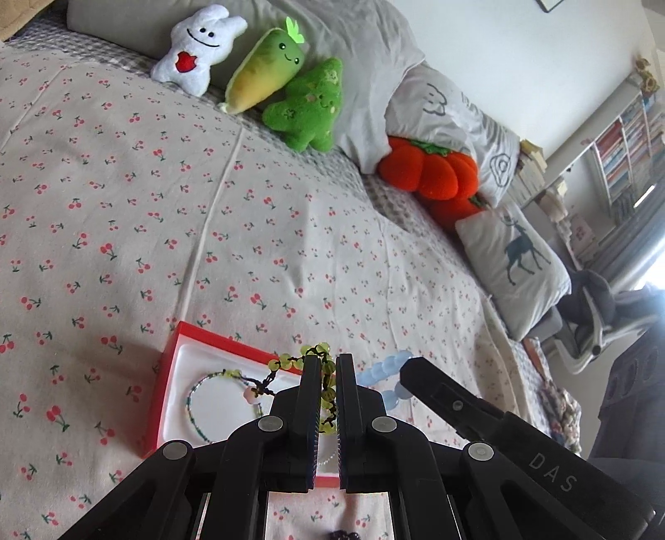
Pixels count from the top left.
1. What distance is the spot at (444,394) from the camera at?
0.131 metres
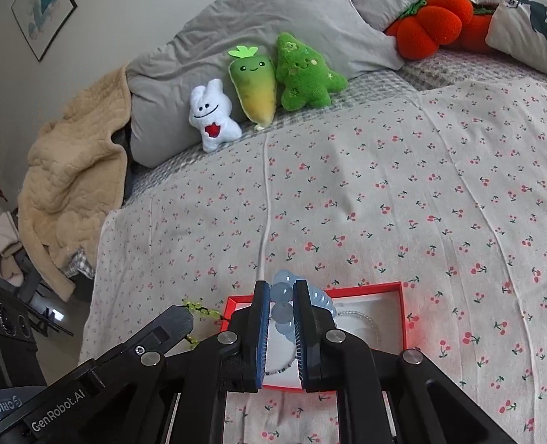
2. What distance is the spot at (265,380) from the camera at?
0.200 metres
